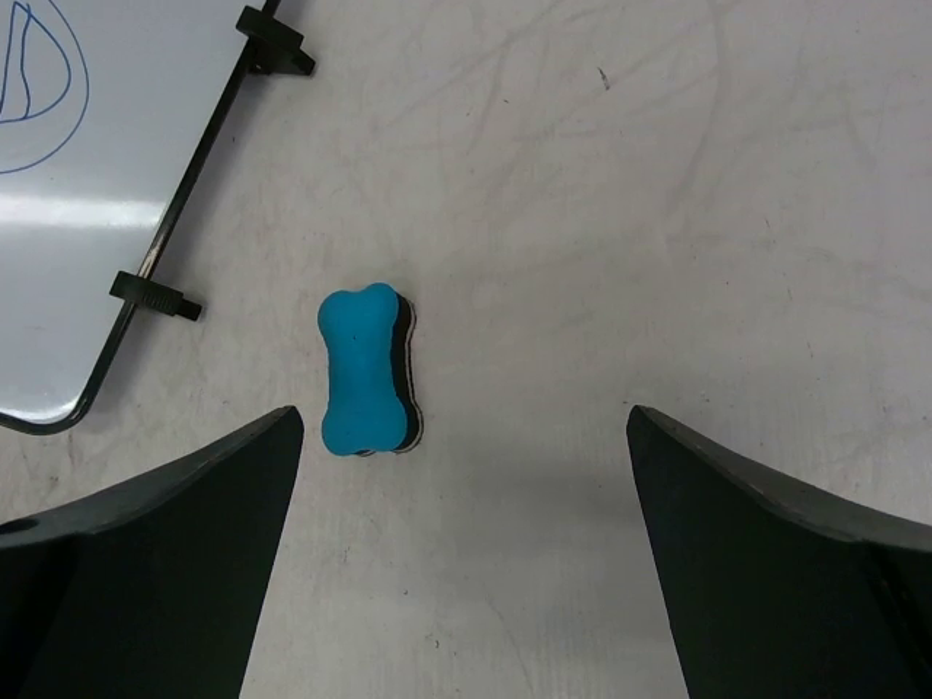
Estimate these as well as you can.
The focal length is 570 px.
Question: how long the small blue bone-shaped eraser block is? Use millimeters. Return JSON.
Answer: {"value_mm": 71}

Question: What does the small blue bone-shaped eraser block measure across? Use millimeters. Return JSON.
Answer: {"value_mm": 35}

